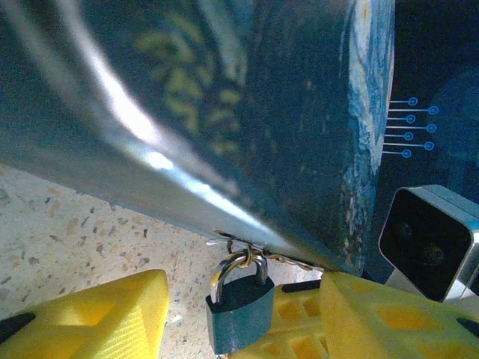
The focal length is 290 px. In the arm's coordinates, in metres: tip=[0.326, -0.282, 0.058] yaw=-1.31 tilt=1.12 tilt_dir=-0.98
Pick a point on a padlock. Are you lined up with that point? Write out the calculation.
Padlock: at (240, 304)
Going straight down, the gripper lands at: (139, 256)
Error right in the picture ~ 0.004 m
Error up in the picture ~ -0.011 m
Picture right, in the arm's axes = (cos(yaw), sin(yaw)) = (cos(-1.31), sin(-1.31)) = (0.258, -0.966)
Picture up, in the arm's axes = (-sin(yaw), cos(yaw)) = (0.966, 0.258)
Move = error right * picture right + error up * picture up = 0.004 * (0.258, -0.966) + (-0.011) * (0.966, 0.258) = (-0.010, -0.007) m
Target = tip + move = (0.326, -0.282) + (-0.010, -0.007) = (0.316, -0.289) m
Distance to move = sqrt((-0.010)**2 + (-0.007)**2) = 0.012 m
Lined up (within 0.02 m)? 0.012 < 0.02, so yes
